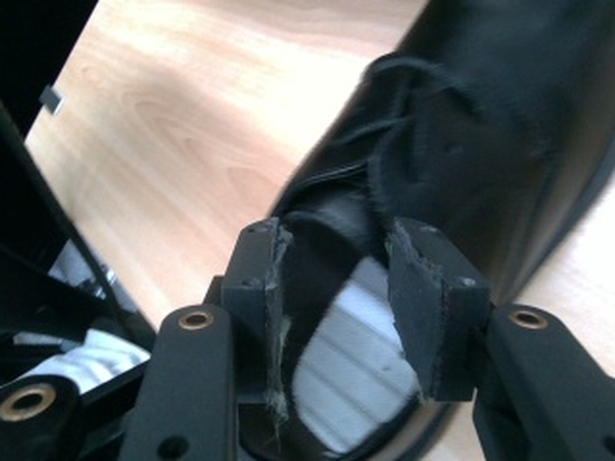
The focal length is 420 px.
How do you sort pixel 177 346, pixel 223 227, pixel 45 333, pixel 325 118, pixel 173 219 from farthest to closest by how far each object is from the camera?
pixel 45 333 > pixel 173 219 > pixel 223 227 > pixel 325 118 > pixel 177 346

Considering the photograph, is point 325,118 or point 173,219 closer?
point 325,118

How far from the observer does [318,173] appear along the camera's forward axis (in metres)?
0.12

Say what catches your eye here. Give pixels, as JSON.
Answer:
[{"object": "white insole", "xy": [348, 365]}]

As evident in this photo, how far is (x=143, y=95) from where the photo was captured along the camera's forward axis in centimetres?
38.0

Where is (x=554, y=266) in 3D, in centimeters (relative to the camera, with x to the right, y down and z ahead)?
(10.9, 1.6, 18.5)

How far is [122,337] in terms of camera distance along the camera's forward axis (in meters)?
0.35

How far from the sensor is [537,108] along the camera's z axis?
0.15 m

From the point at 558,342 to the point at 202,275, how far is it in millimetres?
255

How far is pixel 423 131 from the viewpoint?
12.4 cm

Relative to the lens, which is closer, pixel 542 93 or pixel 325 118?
pixel 542 93

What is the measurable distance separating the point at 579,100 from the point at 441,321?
5.16 inches

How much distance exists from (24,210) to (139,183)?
42.14 inches

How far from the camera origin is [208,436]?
48mm

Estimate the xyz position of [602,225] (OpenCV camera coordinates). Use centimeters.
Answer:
(12.7, -0.2, 18.0)

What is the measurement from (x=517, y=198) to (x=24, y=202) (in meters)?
1.35

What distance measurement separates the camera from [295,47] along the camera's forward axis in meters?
0.30

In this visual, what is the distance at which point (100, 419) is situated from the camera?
0.06 m
